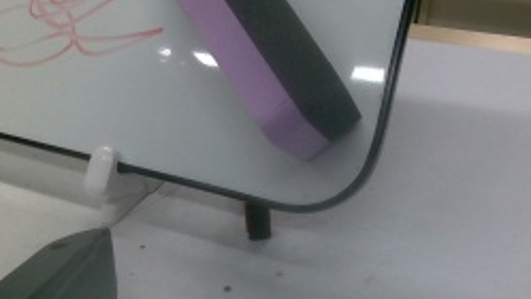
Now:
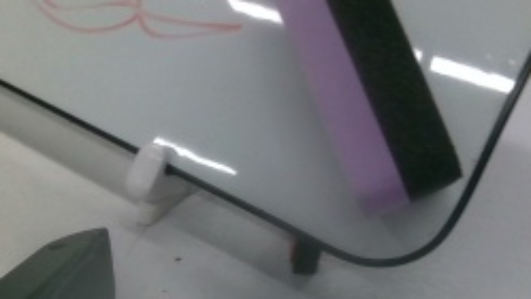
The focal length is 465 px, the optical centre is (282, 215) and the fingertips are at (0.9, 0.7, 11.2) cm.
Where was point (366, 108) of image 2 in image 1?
[263, 66]
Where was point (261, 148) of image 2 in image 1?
[195, 130]
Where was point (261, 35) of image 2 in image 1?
[179, 33]
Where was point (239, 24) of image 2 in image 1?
[160, 27]
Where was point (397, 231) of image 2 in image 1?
[327, 175]
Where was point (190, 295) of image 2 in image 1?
[156, 274]
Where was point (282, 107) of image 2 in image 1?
[207, 91]
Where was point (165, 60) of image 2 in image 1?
[102, 74]
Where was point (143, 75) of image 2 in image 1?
[86, 91]
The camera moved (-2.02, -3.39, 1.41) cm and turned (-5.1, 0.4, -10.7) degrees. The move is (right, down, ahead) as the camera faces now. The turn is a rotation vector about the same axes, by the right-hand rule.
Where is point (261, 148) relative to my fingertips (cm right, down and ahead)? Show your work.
Match in image 1: (195, 130)
Lens distortion: small
With the camera's turn undone = (195, 130) rotated by (5.1, -0.4, 10.7) degrees = (211, 71)
Shift in y = 71 − 148 = -77 px
Pixels from centre = 71 − 215 = -144 px
Depth = (focal length × move down − pixels from centre × move ahead) ÷ shift = (465 × (-3.39) − (-144) × 1.41) ÷ (-77) = (-1576.35 − (-203.04)) ÷ (-77) = -1373.31 ÷ (-77) = 17.8 cm
Right of the camera = (x − centre x) × depth ÷ focal length = (261 − 282) × 17.8 ÷ 465 = -0.8 cm
Down from the camera = (y − centre y) × depth ÷ focal length = (148 − 215) × 17.8 ÷ 465 = -2.6 cm
Offset = (right, down, depth) − fingertips = (-0.8, -2.6, 17.8) − (0.9, 0.7, 11.2) = (-1.7, -3.3, 6.6) cm
Between the fingers? no
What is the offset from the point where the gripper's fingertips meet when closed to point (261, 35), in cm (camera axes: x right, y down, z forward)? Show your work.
Match in image 1: (179, 33)
Lens distortion: small
With the camera's turn undone = (179, 33) rotated by (5.1, -0.4, 10.7) degrees = (212, -34)
Shift in y = -34 − 35 = -69 px
Pixels from centre = -34 − 215 = -249 px
Depth = (focal length × move down − pixels from centre × move ahead) ÷ shift = (465 × (-3.39) − (-249) × 1.41) ÷ (-69) = (-1576.35 − (-351.09)) ÷ (-69) = -1225.26 ÷ (-69) = 17.8 cm
Right of the camera = (x − centre x) × depth ÷ focal length = (261 − 282) × 17.8 ÷ 465 = -0.8 cm
Down from the camera = (y − centre y) × depth ÷ focal length = (35 − 215) × 17.8 ÷ 465 = -6.9 cm
Offset = (right, down, depth) − fingertips = (-0.8, -6.9, 17.8) − (0.9, 0.7, 11.2) = (-1.7, -7.6, 6.6) cm
Between the fingers? no
